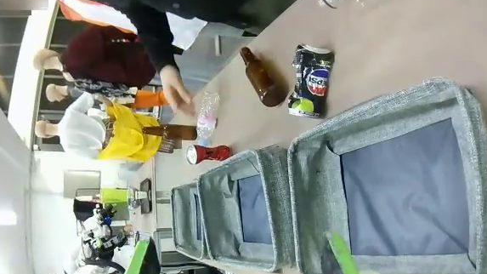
How much jaw opening does the dark can at x=313, y=63 require?
0.057 m.
